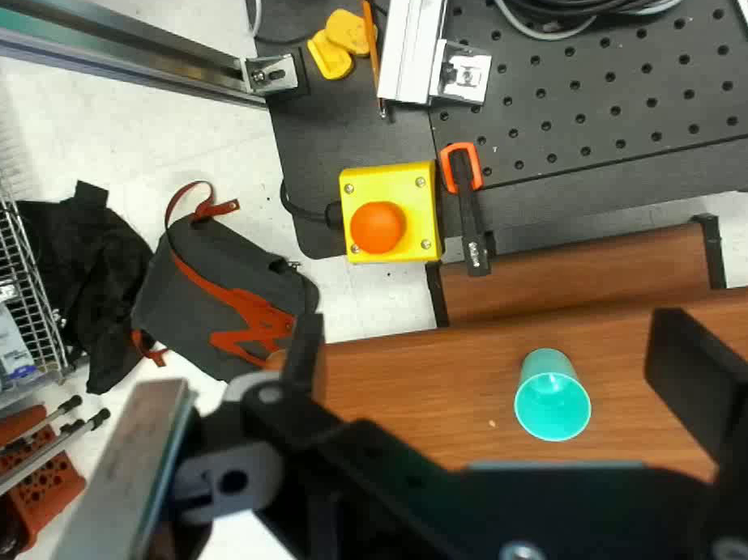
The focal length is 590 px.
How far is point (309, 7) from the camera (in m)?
0.490
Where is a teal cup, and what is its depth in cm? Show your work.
Position in the image: (553, 401)
Edge pixels: (552, 349), (552, 441)
Apparent span = 441 − 349 = 92 px
Physical span ≈ 6.9 cm
Distance = focal length × physical span / apparent span = 590 × 6.9 / 92 = 44.2 cm
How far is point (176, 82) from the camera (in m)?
0.468
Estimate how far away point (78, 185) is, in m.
1.345
